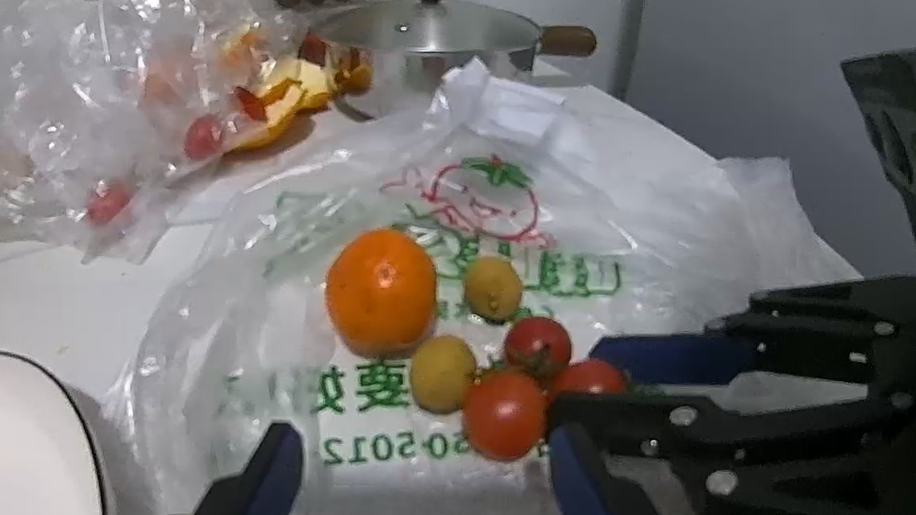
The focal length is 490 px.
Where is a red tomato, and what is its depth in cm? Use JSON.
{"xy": [504, 413], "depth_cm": 15.0}
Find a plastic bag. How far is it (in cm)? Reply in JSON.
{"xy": [56, 71], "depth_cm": 19.6}
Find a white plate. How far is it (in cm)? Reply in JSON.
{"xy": [11, 479], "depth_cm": 13.4}
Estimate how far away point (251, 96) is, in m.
0.29
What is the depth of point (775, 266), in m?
0.20
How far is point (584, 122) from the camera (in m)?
0.35
